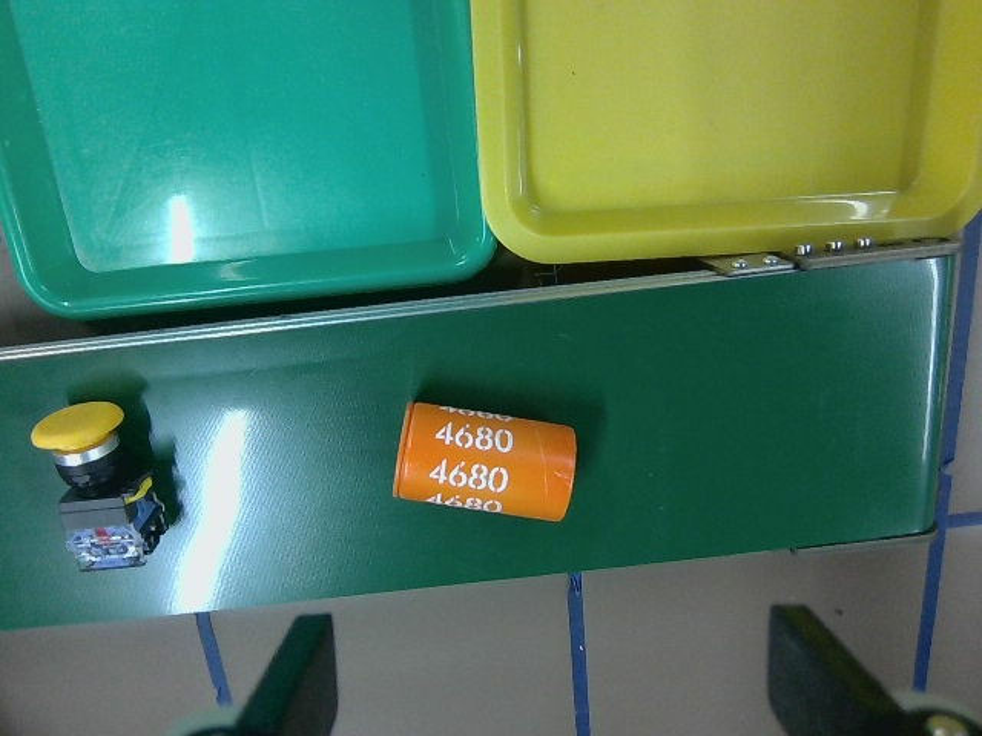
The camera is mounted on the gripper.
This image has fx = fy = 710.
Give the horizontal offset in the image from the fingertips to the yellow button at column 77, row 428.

Roughly 20.4 cm to the left.

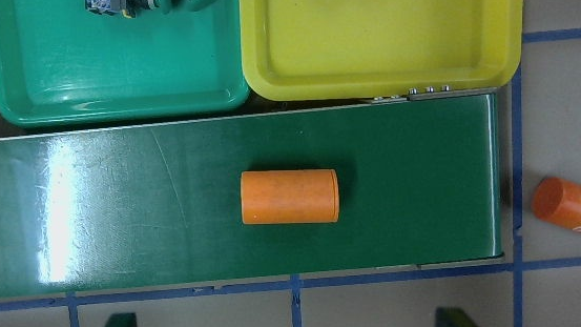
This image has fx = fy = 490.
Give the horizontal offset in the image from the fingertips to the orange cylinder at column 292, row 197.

Roughly 2.6 cm to the right.

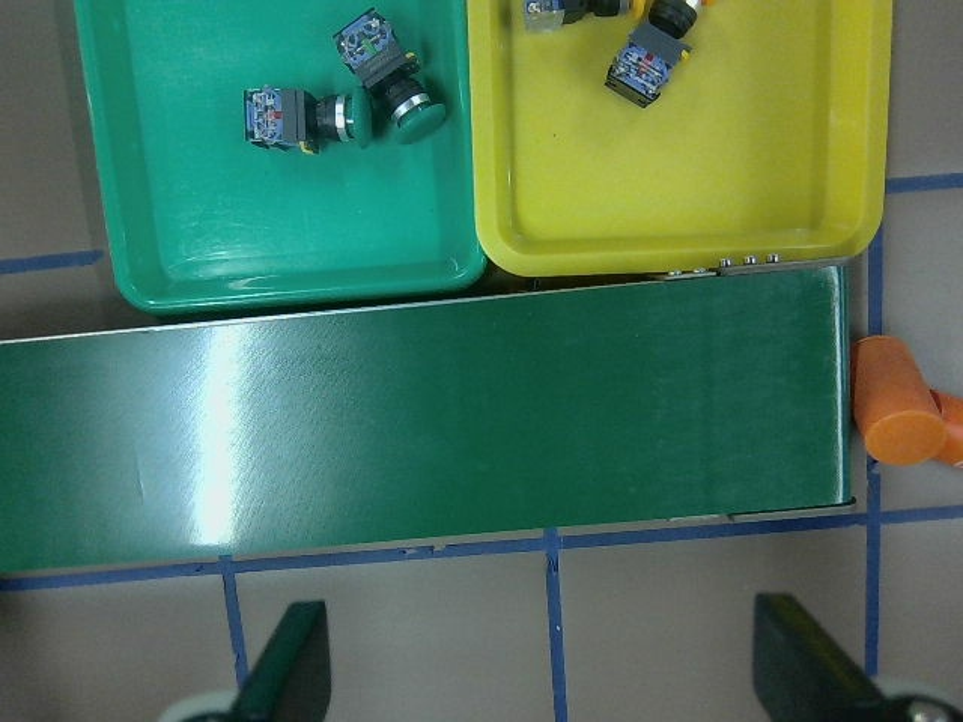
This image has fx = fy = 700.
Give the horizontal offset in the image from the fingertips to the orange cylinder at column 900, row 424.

Roughly 24.0 cm to the right.

